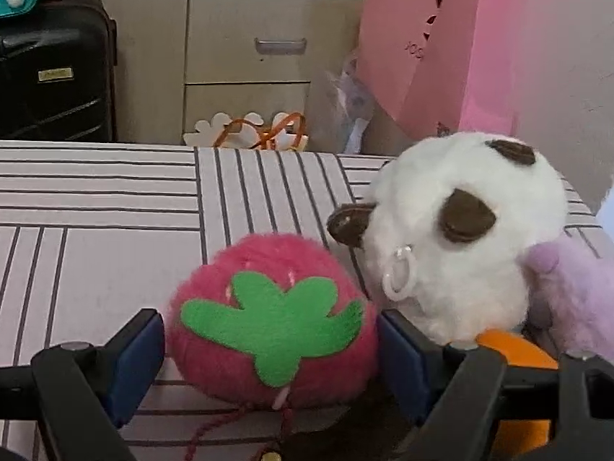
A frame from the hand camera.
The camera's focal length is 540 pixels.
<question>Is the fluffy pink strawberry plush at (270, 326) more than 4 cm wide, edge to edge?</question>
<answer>yes</answer>
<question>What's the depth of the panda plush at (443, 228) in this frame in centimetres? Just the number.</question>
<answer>15.3</answer>
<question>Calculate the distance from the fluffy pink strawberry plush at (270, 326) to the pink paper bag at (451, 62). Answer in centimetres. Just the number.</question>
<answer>52.0</answer>
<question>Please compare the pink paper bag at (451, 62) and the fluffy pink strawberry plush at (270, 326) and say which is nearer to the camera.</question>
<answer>fluffy pink strawberry plush</answer>
